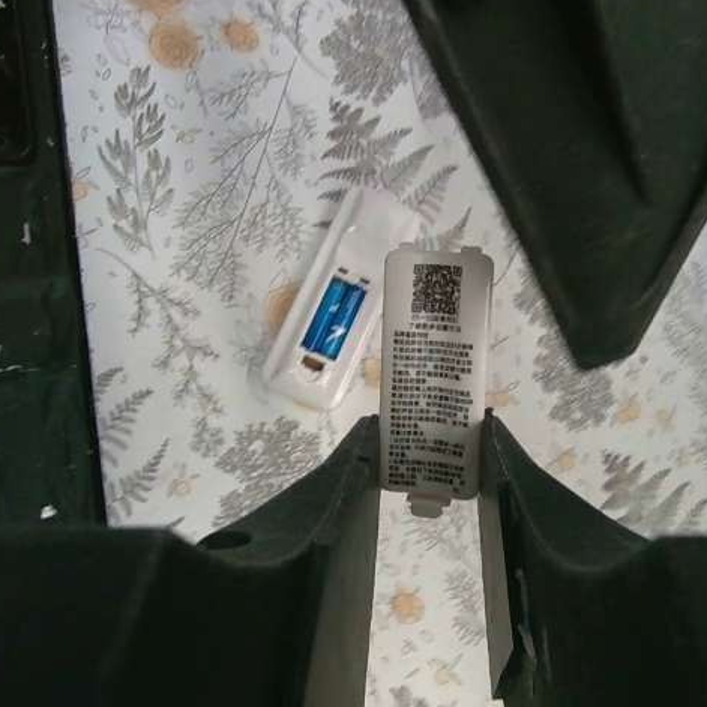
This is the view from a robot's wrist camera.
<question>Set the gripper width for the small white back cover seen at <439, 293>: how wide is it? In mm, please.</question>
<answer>23 mm</answer>
